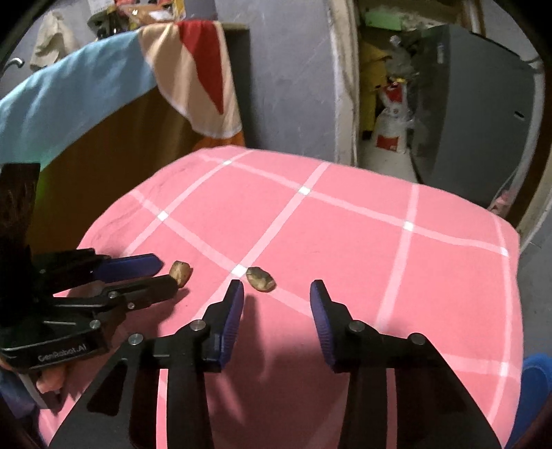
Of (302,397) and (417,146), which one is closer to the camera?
(302,397)

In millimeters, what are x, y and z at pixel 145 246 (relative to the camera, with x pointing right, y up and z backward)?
(-122, -15, -175)

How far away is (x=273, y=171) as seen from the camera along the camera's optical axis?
23.2 cm

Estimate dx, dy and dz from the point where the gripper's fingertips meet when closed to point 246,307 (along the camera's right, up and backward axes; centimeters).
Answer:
(-1.9, -1.5, -0.5)

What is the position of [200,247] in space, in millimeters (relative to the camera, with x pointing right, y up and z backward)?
(-62, -15, -172)

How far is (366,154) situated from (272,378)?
1.360 metres

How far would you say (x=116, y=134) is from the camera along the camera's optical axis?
222 mm

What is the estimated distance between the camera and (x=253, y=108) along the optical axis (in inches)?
21.20

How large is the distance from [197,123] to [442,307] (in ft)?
1.445

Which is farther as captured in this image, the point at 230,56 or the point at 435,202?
the point at 230,56

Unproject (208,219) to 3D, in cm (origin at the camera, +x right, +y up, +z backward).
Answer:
(-6.1, 1.0, -19.1)

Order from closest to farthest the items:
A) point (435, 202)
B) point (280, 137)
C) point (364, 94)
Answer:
point (435, 202) → point (280, 137) → point (364, 94)

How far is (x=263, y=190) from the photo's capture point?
0.212m

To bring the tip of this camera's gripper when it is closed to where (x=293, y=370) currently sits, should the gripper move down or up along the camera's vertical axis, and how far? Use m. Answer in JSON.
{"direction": "down", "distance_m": 0.043}

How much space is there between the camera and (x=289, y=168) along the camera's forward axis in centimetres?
23.4

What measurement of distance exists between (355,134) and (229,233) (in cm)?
48.8

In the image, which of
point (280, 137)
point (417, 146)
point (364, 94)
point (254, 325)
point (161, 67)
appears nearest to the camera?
point (254, 325)

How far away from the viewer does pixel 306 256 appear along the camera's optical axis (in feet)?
0.513

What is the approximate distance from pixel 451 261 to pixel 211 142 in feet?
1.446

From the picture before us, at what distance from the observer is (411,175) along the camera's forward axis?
99.8 centimetres

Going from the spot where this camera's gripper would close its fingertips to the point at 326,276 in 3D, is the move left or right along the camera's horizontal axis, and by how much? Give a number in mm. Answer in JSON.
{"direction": "right", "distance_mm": 36}

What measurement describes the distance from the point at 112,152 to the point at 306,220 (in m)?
0.288

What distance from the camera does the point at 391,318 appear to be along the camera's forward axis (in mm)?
111

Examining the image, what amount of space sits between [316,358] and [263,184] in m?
0.169

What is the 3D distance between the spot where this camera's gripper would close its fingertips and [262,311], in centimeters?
1.8

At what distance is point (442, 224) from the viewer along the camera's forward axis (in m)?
0.149

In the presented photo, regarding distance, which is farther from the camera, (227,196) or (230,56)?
(230,56)
